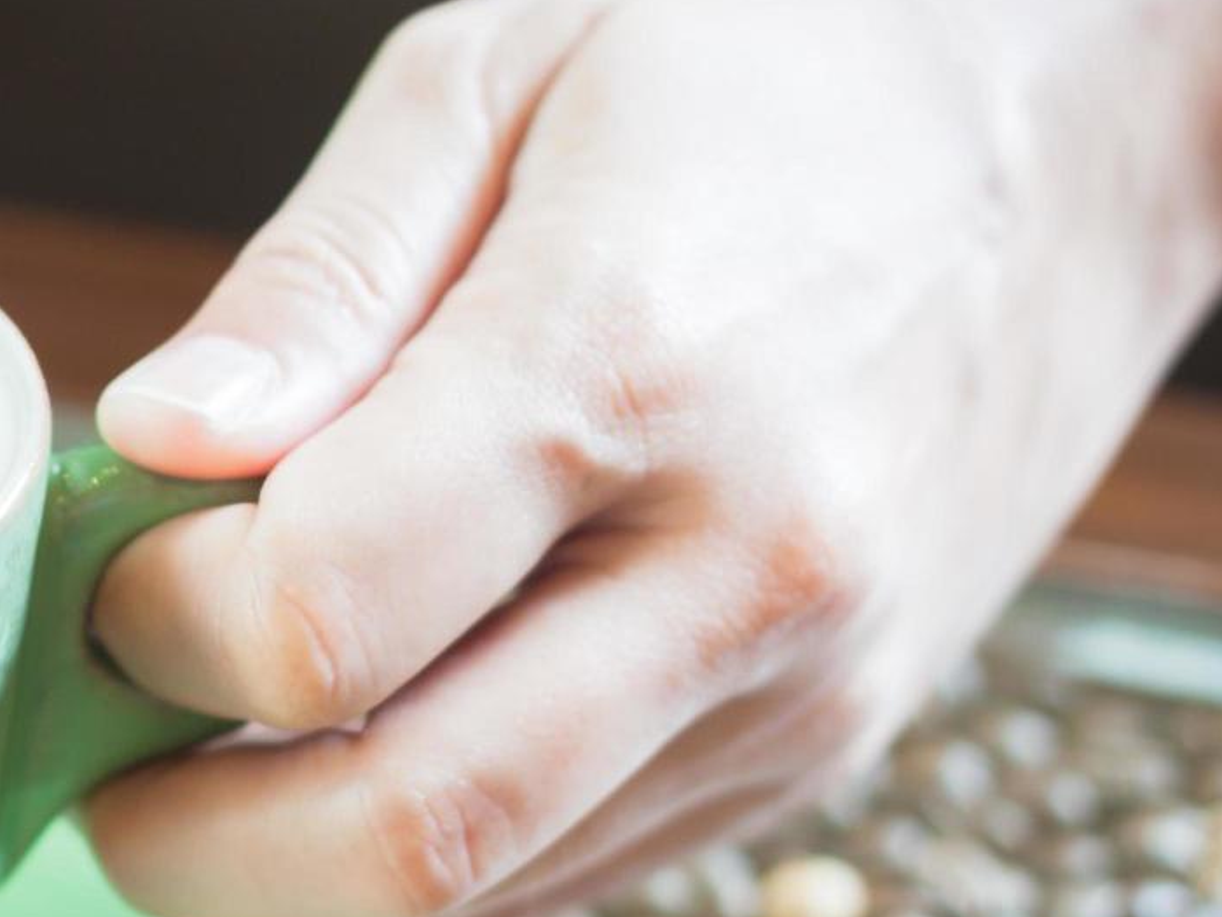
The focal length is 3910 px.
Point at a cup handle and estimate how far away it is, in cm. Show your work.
Pixel: (67, 659)
Opposite edges: (11, 870), (128, 463)
Size in the image = √((128 − 11)² + (870 − 463)²) = 423 px
True size ≈ 3.6 cm
Distance from the camera = focal length × true size ÷ size in the image = 3910 × 3.6 ÷ 423 = 33.3 cm
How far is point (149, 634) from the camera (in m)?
0.326
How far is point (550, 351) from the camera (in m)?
0.334
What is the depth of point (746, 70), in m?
0.362
